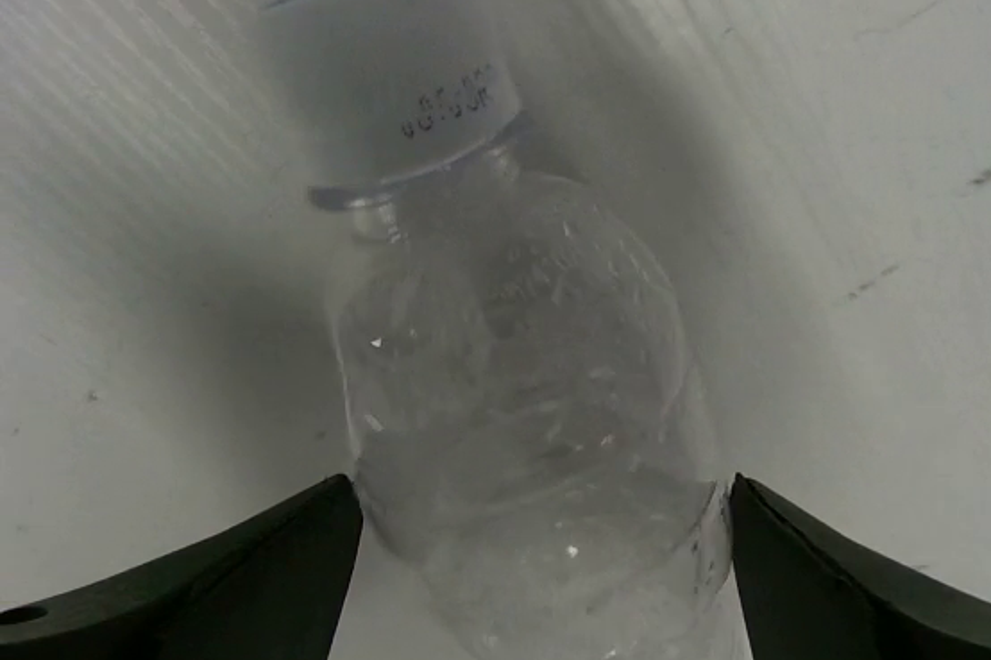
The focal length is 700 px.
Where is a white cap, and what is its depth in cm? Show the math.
Pixel: (387, 61)
Edge pixels: (294, 106), (493, 32)
Span in the image = √((493 - 294)² + (106 - 32)²) = 212 px
True span ≈ 3.8 cm
Distance = focal length × true span / span in the image = 700 × 3.8 / 212 = 12.5 cm
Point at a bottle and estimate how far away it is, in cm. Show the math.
Pixel: (533, 444)
Edge pixels: (352, 448), (692, 359)
Span in the image = √((692 - 352)² + (448 - 359)²) = 351 px
True span ≈ 7.9 cm
Distance = focal length × true span / span in the image = 700 × 7.9 / 351 = 15.8 cm
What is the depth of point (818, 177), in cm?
14.2
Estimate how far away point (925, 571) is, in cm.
22.5
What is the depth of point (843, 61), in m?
0.129
